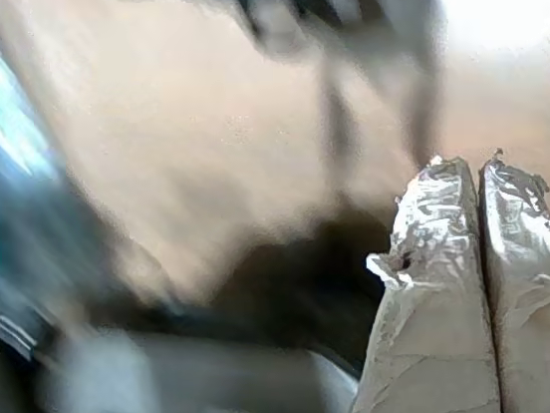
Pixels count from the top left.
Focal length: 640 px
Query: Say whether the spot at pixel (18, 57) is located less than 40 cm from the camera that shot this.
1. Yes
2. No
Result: 2
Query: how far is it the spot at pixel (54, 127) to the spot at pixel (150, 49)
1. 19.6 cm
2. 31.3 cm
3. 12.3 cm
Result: 1
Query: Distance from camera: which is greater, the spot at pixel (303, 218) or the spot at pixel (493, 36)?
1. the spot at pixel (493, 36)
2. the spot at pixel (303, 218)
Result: 2
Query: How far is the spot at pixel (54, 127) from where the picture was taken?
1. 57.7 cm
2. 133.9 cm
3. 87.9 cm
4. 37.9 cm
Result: 3
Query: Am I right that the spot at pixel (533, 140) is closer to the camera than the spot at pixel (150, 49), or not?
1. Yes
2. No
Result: 1
